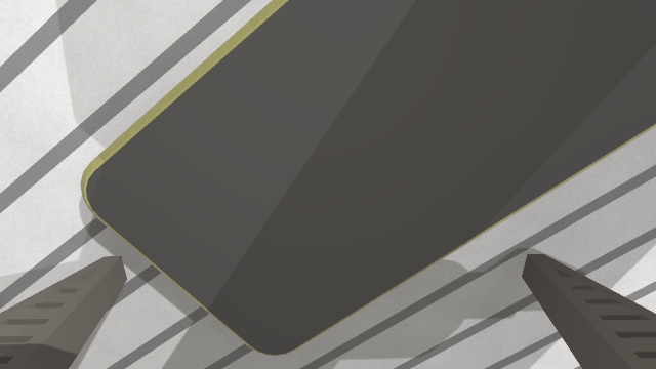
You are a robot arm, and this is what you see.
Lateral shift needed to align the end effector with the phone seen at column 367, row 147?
0.9 centimeters right
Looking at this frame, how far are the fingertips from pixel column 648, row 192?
8.5 centimeters
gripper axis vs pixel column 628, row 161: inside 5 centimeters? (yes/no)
No
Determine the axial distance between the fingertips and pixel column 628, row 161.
0.5 centimeters
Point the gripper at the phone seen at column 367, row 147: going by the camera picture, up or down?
Up
